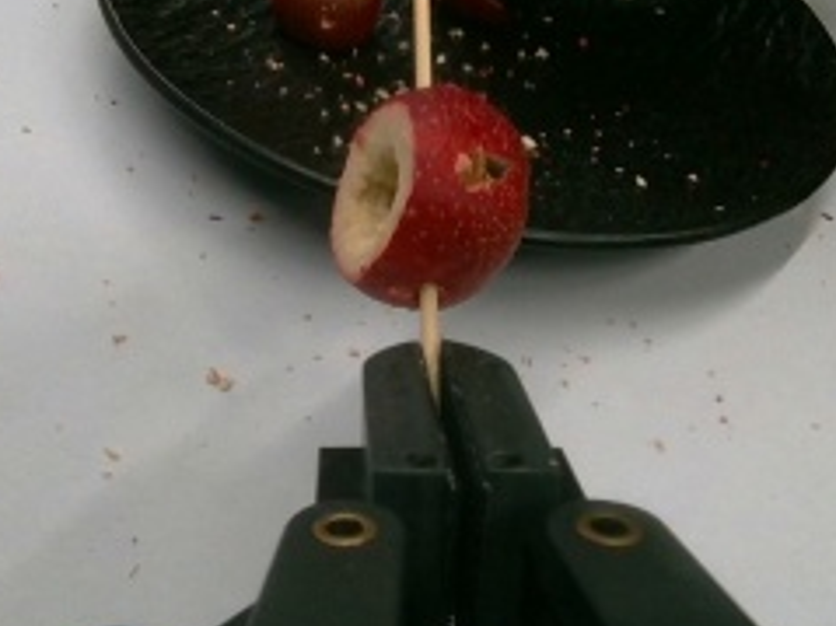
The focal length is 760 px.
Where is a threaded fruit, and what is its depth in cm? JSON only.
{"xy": [428, 197], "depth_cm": 8.4}
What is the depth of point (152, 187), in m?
0.178
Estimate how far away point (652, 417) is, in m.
0.157
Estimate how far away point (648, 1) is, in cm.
24.3
